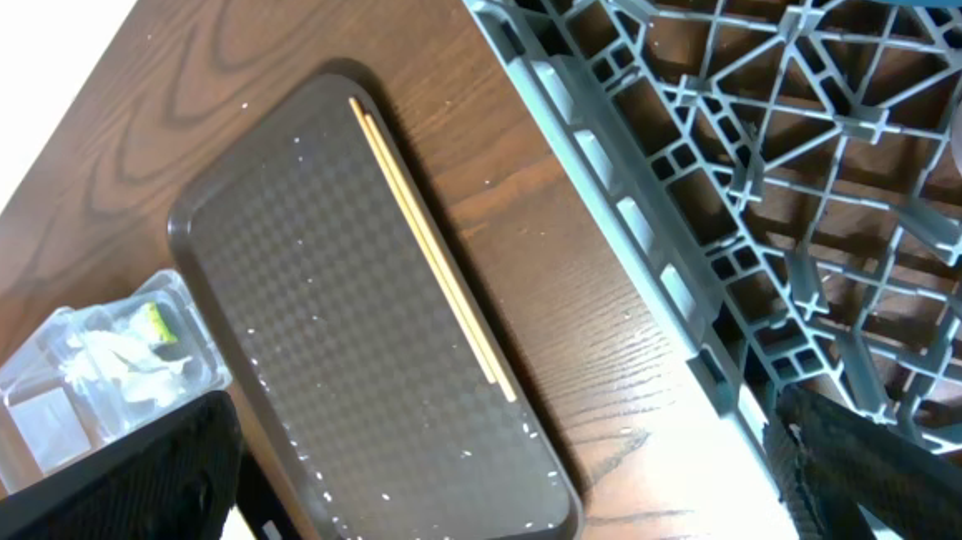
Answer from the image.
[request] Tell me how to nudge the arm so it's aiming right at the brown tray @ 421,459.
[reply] Left by 6.6 cm; down by 29.7 cm
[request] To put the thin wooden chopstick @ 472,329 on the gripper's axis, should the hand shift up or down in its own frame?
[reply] Down
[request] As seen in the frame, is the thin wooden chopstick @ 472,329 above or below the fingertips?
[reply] Above
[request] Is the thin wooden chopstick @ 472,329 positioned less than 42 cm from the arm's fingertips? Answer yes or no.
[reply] Yes
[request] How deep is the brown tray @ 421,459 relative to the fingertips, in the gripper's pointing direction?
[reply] 27.2 cm
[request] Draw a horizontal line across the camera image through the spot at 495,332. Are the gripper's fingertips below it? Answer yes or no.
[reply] Yes
